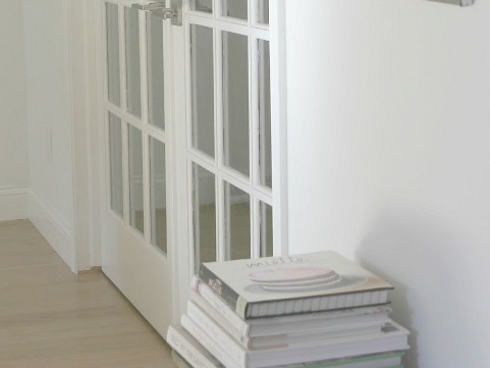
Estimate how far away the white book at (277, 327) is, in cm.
196.5
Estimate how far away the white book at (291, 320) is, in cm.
196.3
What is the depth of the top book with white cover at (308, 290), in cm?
198.2
